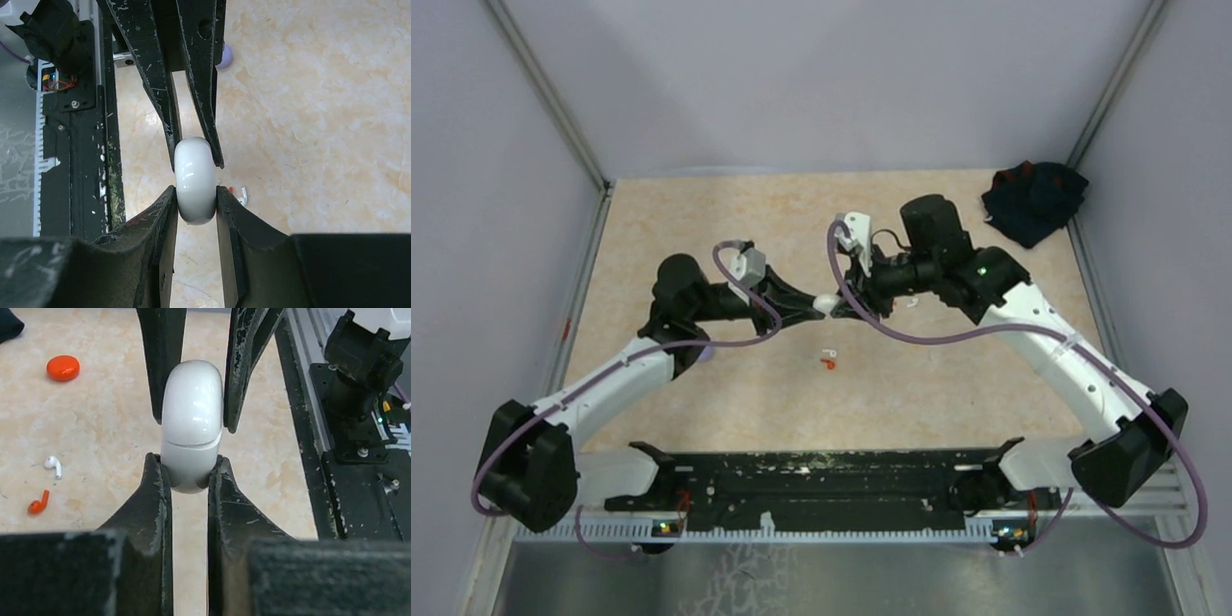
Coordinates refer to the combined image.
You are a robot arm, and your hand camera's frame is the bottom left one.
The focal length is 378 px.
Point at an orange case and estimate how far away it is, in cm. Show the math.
Position in the image: (63, 367)
Endpoints: (46, 369), (79, 369)
Span in pixels = 79 − 46 = 33 px
True span ≈ 4.8 cm
Depth = focal length × true span / span in pixels = 378 × 4.8 / 33 = 55.0 cm
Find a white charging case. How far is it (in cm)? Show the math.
Position in the image: (191, 426)
Endpoints: (189, 493), (194, 360)
Span in pixels = √((194 − 189)² + (493 − 360)²) = 133 px
True span ≈ 4.6 cm
Depth = focal length × true span / span in pixels = 378 × 4.6 / 133 = 13.1 cm
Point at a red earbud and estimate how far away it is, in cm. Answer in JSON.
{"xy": [38, 503], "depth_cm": 41.7}
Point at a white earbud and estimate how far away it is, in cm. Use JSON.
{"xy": [51, 464], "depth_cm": 45.8}
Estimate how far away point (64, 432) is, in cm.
50.3
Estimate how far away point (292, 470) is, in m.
0.476
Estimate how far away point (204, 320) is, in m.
0.704
